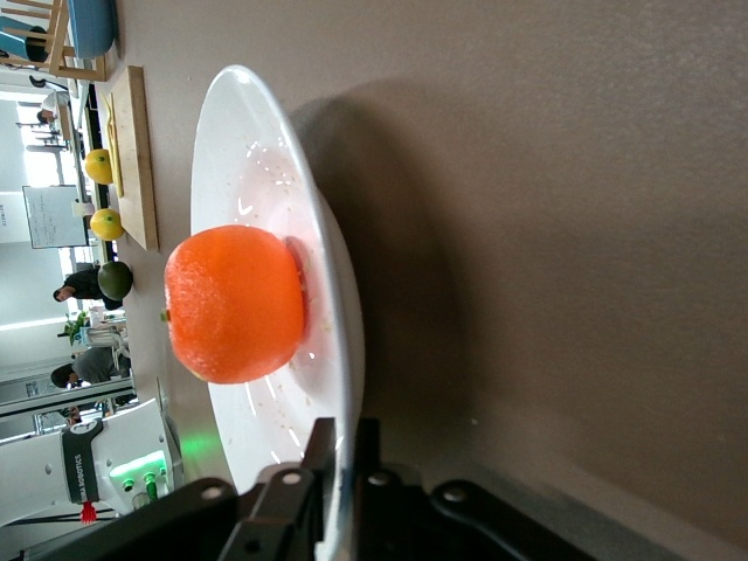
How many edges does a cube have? A cube has twelve edges.
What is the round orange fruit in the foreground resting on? Plate
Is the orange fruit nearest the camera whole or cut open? The orange fruit nearest the camera is whole.
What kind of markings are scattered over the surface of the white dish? The dish has small reddish-brown specks and shiny spots scattered over it.
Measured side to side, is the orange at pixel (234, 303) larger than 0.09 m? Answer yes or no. no
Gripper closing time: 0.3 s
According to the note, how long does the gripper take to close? The gripper takes 0.3 s to close.
